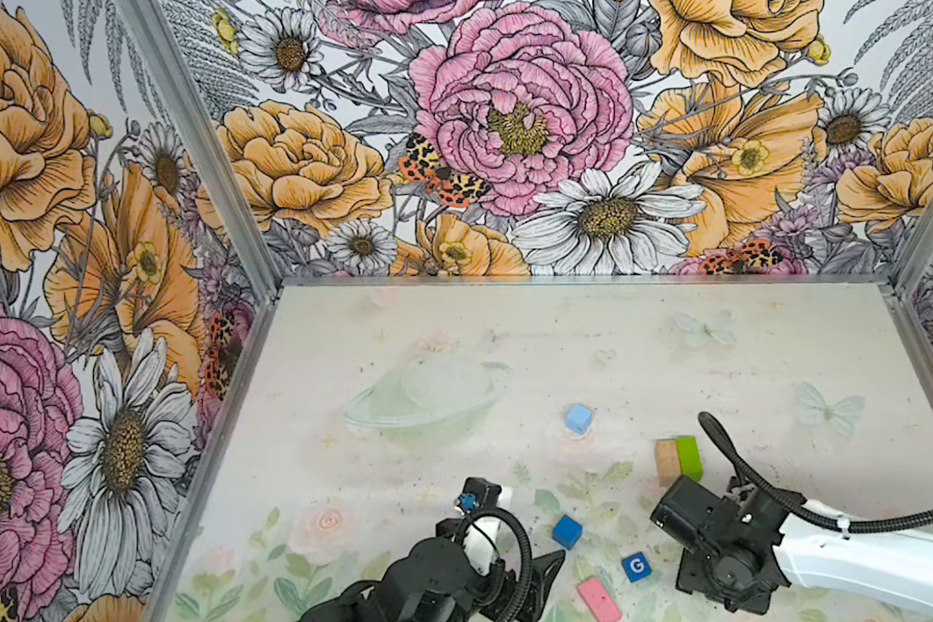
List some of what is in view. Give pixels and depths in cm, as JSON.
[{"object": "pink rectangular block", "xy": [595, 595], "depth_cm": 86.0}, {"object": "dark blue cube", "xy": [567, 531], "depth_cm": 91.0}, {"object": "blue letter G block", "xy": [636, 566], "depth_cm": 88.4}]
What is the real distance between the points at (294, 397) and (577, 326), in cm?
48.5
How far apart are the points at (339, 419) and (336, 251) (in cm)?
34.7
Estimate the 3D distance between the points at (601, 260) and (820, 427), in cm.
48.4
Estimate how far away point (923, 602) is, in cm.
50.3
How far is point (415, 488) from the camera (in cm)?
96.9
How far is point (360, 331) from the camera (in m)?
1.18
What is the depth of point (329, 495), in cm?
96.5
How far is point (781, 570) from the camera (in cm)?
59.4
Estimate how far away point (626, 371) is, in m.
1.11
